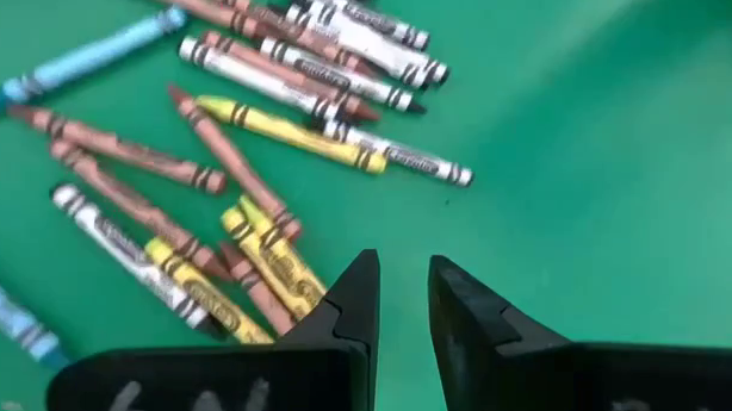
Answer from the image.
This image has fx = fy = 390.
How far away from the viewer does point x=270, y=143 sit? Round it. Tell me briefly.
19 centimeters, roughly.

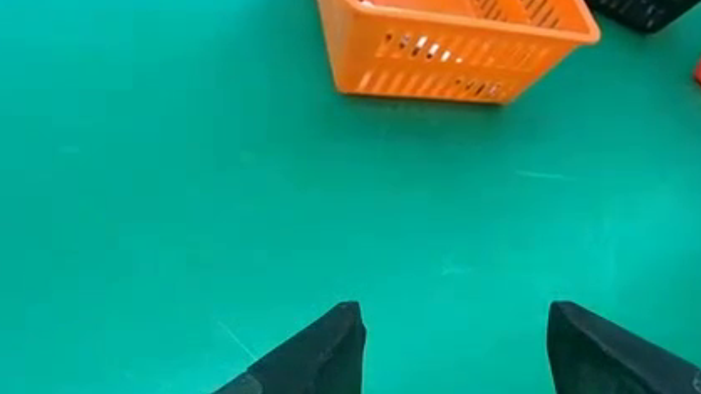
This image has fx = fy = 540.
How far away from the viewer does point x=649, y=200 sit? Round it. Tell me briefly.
27 centimeters, roughly.

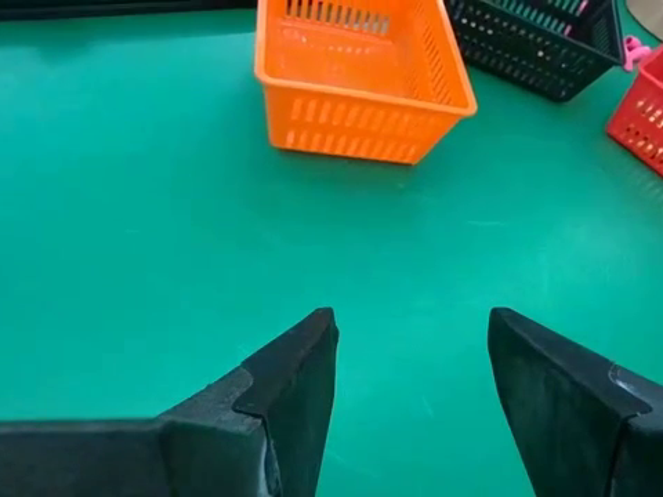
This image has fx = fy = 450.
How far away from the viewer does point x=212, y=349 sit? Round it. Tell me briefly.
20 centimeters, roughly.

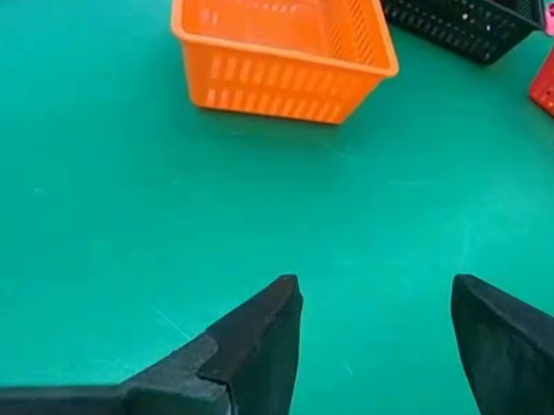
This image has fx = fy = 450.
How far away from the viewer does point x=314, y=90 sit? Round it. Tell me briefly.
25 centimeters, roughly.

